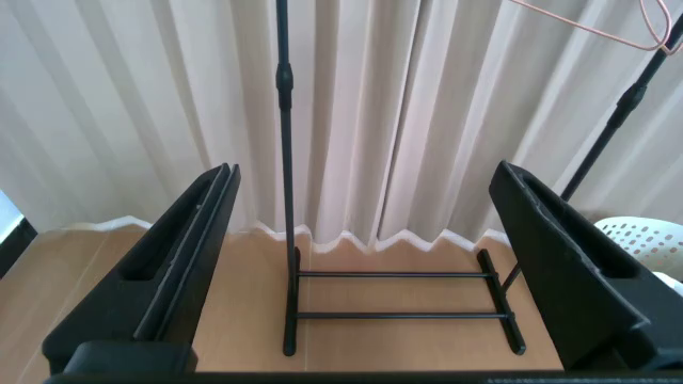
Quick one: depth of the spot at pixel [609, 125] in metres? Leave out the unit.
Answer:
0.78
What depth would a depth sensor at the camera report for the spot at pixel [266, 111] in metres? Leave out the unit.
Answer:
1.03
the spot at pixel [304, 236] further from lens than the spot at pixel [331, 187]
True or false?
Answer:
True.
Is the spot at pixel [608, 169] in front of the spot at pixel [121, 100], as seen from the camera? True or false?
Answer:
False.
From the camera, how far is the spot at pixel [315, 187] in metres? Leave out the unit.
Answer:
1.22
